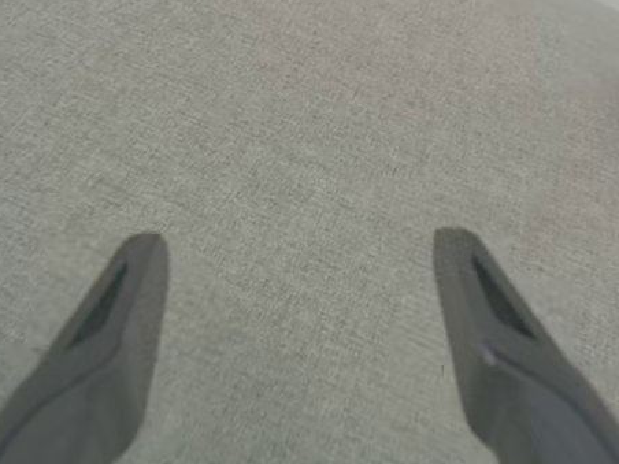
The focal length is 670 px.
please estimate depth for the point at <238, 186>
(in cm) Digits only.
22.3
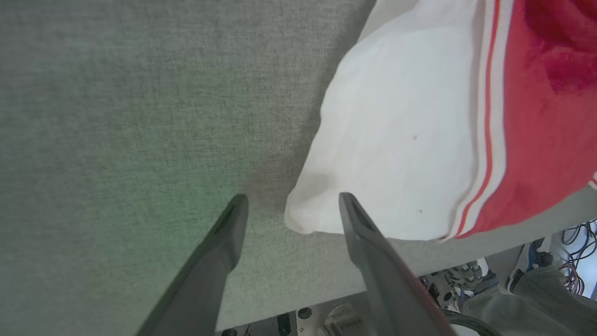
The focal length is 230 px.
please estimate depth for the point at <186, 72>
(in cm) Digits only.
9.5
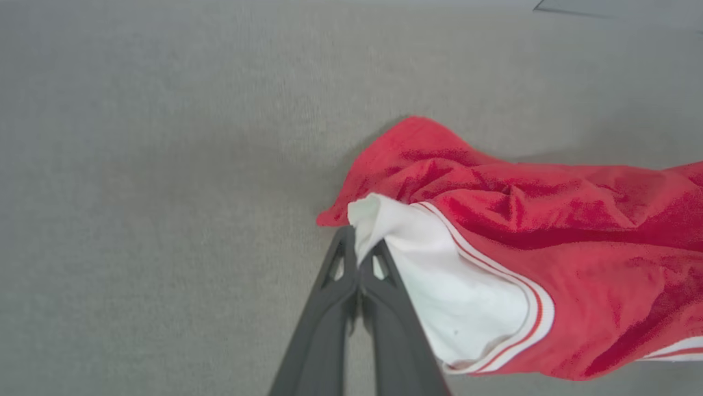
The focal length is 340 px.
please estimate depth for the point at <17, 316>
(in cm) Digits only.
25.7
